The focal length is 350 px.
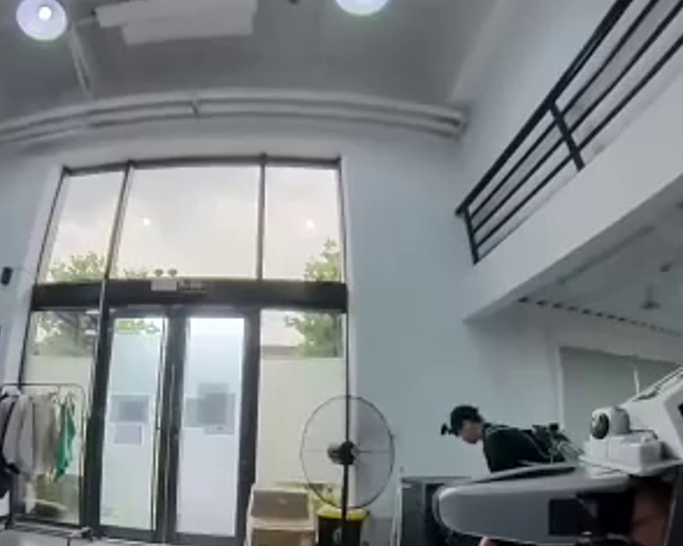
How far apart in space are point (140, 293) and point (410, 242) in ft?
9.757

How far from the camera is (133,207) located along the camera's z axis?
3.955 metres

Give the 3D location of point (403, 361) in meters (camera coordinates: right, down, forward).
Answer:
(0.627, 0.841, 3.477)

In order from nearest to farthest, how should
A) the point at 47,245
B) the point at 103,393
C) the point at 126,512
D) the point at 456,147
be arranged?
the point at 126,512
the point at 103,393
the point at 47,245
the point at 456,147

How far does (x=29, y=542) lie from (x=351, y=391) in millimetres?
3485

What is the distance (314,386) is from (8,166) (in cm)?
491.9

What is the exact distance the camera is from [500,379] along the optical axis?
3634 millimetres

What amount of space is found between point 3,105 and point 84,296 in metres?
3.398

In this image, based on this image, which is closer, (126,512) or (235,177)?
(126,512)

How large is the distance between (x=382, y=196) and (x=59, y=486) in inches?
191.41

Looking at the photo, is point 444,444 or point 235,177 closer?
point 444,444

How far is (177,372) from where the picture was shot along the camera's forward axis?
3.154 m

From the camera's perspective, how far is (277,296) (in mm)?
3702

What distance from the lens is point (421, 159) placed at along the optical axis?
15.510 feet

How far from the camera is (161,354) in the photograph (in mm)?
3207

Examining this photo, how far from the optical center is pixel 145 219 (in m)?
3.902

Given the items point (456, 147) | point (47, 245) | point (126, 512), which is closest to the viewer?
point (126, 512)

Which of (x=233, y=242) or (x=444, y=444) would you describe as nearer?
(x=444, y=444)

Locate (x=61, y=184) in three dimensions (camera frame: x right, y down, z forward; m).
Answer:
(-3.498, -1.439, 3.882)

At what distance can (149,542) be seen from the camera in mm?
2312

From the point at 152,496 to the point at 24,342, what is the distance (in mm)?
2264

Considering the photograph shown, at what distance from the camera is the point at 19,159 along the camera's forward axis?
364.9cm

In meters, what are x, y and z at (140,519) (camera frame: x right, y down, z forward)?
(-1.882, 2.289, 2.404)
